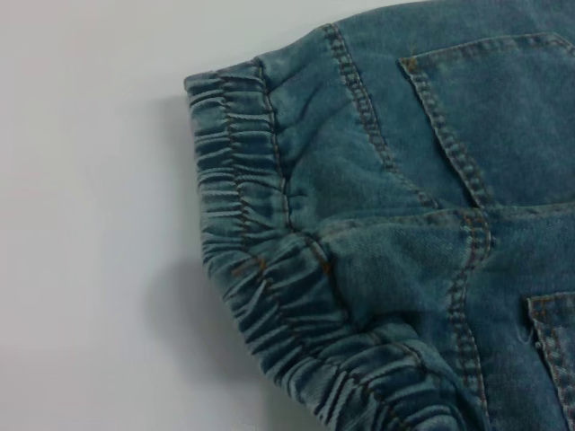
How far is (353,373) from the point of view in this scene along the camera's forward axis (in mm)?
240

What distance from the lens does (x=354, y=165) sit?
0.299 meters

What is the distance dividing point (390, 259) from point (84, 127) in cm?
17.9

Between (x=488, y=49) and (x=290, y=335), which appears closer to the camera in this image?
(x=290, y=335)

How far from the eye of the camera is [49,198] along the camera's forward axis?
0.282 m

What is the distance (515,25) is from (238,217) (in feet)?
0.803

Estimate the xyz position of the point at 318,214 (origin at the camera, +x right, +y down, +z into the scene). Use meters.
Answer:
(0.019, -0.002, 0.282)

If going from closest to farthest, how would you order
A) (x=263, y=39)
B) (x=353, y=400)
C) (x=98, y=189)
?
1. (x=353, y=400)
2. (x=98, y=189)
3. (x=263, y=39)

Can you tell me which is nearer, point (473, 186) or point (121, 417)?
point (121, 417)

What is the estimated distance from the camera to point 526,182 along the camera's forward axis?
0.321 meters

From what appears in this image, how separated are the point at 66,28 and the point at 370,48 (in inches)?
7.30

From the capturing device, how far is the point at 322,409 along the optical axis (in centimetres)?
23.8

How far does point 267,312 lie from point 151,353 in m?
0.056

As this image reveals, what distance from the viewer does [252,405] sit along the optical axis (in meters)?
0.249

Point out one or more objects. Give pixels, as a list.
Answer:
- elastic band (260, 295)

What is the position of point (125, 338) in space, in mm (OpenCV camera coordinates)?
(-72, 56, 255)

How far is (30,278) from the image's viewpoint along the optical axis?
262mm

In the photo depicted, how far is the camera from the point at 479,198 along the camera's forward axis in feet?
1.019
